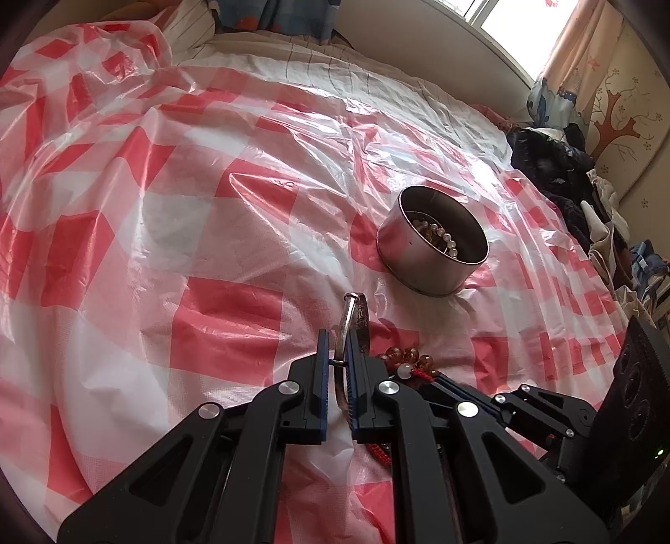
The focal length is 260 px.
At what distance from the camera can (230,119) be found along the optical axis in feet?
0.657

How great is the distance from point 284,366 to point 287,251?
0.065m

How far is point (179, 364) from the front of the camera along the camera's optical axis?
104 mm

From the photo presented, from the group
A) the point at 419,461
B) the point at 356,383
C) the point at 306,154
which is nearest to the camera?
the point at 419,461

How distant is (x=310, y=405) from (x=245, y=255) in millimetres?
94

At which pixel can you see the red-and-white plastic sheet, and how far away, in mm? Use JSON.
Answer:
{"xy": [188, 209], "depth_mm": 144}

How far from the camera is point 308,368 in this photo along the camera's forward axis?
9.3 cm

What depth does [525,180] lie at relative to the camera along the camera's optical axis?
0.497m

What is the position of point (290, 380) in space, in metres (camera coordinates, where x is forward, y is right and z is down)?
(0.085, -0.015, 0.038)

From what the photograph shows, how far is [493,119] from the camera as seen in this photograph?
2.768 ft

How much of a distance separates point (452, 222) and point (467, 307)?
0.296 ft

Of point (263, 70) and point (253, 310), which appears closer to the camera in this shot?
point (253, 310)

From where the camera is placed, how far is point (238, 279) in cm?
13.3

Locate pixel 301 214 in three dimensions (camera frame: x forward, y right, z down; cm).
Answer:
(18.0, -2.3, -4.1)

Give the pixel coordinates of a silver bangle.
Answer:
[355,320]

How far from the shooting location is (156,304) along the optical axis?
0.365 ft

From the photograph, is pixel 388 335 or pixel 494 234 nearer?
pixel 388 335

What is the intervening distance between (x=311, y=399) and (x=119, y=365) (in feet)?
0.289

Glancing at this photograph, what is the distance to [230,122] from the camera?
0.200 m
